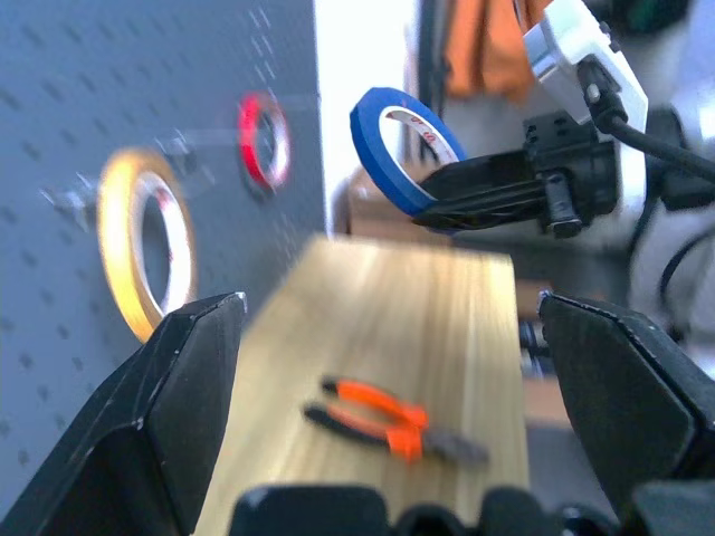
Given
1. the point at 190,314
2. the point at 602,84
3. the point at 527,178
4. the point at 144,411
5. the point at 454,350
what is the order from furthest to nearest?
the point at 454,350 → the point at 527,178 → the point at 602,84 → the point at 190,314 → the point at 144,411

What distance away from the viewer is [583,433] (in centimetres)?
8.5

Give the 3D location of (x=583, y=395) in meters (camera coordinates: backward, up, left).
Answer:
(-0.086, -0.025, -0.045)

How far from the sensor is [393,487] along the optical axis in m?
0.324

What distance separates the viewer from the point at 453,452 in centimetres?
34.2

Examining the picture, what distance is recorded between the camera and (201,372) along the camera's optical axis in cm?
7.7

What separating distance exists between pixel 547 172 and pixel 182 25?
9.81 inches

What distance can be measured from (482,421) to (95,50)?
0.374 m

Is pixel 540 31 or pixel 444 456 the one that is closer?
pixel 540 31

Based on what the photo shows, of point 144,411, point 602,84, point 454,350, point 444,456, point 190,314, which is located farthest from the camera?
point 454,350

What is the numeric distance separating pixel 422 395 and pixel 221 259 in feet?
0.705

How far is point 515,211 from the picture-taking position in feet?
0.834

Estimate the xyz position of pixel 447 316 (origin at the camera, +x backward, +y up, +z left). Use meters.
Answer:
(-0.485, -0.051, -0.102)

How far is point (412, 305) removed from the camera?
0.502 m

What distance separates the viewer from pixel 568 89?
21.3 cm

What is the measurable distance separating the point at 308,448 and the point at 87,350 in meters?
0.188

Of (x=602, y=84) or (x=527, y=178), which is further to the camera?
(x=527, y=178)

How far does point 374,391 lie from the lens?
38.3cm

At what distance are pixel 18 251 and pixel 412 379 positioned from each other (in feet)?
1.048

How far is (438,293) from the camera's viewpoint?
0.521 m

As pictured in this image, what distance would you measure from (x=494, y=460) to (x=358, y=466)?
4.23 inches

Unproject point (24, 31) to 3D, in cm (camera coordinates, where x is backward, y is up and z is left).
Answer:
(-18.3, 10.2, 14.1)

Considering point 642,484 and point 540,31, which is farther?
point 540,31
